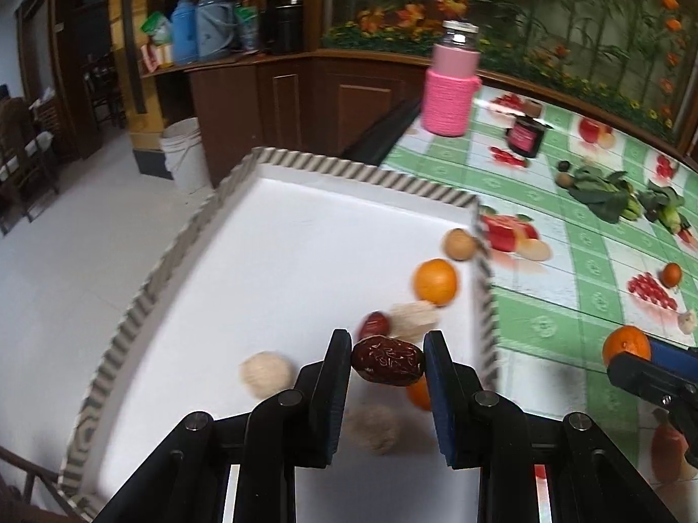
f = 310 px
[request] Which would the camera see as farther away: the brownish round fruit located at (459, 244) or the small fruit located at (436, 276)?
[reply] brownish round fruit
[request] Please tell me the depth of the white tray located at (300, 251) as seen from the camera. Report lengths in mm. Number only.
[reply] 246
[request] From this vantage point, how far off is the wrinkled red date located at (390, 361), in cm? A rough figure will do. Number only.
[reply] 12
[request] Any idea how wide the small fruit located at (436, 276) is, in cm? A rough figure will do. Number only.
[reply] 3
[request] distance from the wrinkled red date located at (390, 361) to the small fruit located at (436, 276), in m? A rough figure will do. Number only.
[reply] 0.11
